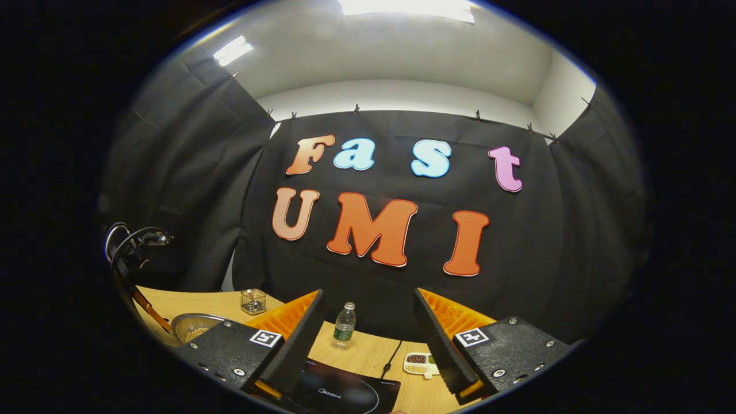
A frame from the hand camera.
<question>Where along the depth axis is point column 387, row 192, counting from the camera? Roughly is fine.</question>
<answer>Roughly 76 cm.</answer>
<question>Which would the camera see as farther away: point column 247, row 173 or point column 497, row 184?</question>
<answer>It would be point column 247, row 173.</answer>
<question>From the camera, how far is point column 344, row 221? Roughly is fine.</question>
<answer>79 cm, roughly.</answer>
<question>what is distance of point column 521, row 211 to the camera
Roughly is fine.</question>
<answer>59 cm, roughly.</answer>
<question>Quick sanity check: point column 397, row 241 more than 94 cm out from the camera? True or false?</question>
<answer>false</answer>
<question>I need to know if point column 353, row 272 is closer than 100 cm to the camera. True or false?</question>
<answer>true</answer>
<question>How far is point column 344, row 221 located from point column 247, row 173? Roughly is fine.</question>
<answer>Straight line: 78 cm.</answer>
